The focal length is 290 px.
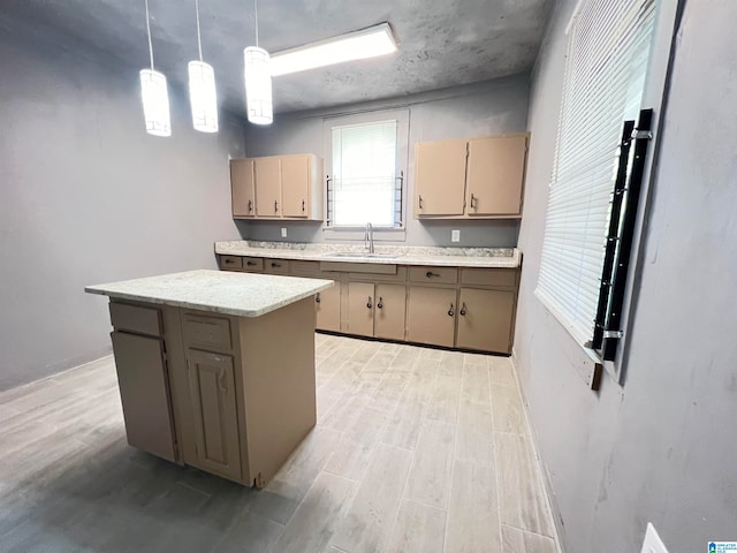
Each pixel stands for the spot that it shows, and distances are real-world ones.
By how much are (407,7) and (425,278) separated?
6.63 feet

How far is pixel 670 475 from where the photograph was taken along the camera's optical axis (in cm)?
58

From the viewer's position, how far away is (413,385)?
2229 mm

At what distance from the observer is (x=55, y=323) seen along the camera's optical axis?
2254 mm

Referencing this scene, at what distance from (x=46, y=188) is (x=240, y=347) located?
90.8 inches

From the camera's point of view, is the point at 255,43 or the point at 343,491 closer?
the point at 343,491

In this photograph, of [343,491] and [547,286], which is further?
[547,286]

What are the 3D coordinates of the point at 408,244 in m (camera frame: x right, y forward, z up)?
(0.47, 3.42, 0.37)

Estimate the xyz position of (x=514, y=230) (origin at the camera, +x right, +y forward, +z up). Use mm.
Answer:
(1503, 2984, 469)

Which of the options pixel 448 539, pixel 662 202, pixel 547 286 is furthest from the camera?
pixel 547 286

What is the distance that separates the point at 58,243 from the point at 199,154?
1.63 metres

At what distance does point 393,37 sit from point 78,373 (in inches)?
141

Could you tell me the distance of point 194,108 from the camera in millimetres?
1357

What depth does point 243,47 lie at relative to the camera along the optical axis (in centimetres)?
234

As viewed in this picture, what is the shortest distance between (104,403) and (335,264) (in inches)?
82.2

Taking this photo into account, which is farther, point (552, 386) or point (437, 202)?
point (437, 202)

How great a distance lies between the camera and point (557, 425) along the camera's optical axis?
1268mm

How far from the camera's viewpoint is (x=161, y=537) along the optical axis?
1.12 metres

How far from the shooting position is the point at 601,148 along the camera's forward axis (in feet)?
3.48

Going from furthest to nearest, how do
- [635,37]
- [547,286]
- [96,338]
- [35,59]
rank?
[96,338], [35,59], [547,286], [635,37]

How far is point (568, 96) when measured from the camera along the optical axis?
1.51 m

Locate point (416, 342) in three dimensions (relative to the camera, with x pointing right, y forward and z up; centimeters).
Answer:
(49, 296, -68)

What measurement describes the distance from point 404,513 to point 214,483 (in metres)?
0.89
